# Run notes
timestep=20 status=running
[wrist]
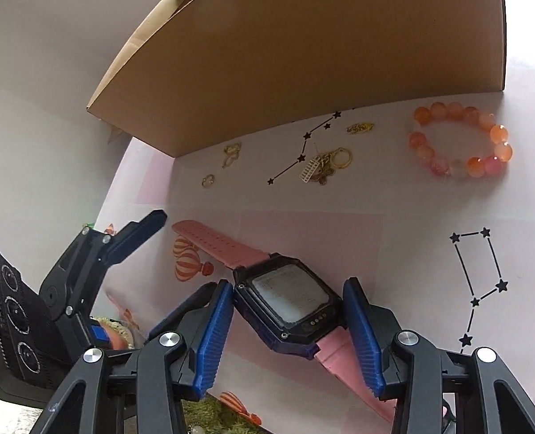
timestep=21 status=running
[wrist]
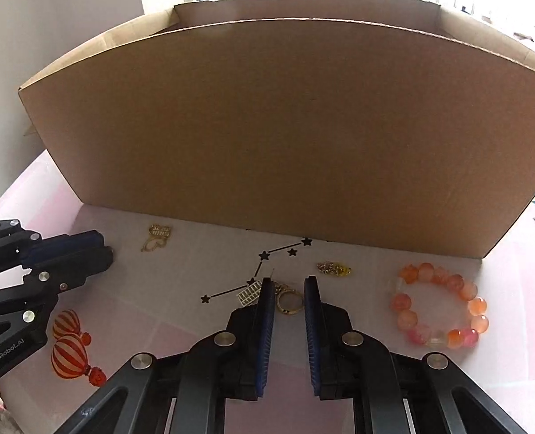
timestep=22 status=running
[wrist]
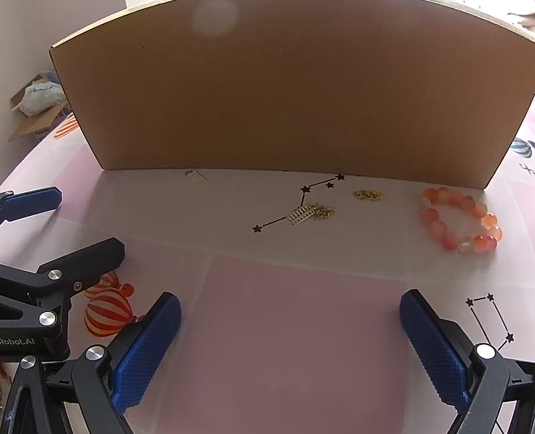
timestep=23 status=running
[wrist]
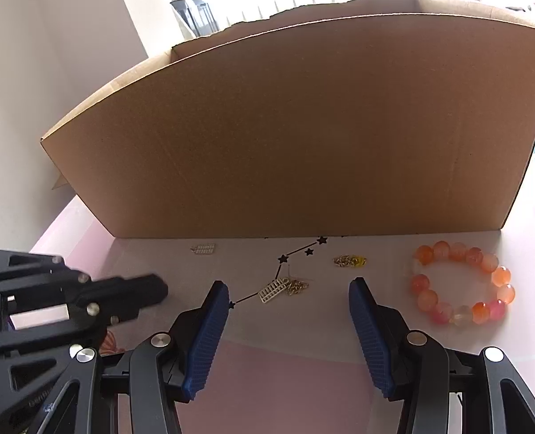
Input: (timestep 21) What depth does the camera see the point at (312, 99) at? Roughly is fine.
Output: ~0.11 m.
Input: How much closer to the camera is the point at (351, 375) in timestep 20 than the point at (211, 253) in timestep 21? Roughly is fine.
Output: 0.09 m.
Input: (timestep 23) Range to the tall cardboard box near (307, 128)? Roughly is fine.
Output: ~0.11 m.
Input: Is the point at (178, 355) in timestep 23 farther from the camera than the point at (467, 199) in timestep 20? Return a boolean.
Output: False
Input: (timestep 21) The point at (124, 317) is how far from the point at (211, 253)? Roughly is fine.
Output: ~0.08 m.
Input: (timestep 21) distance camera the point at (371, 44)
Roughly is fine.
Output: ~0.08 m.
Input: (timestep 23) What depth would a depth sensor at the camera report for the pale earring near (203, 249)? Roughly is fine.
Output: ~0.19 m.
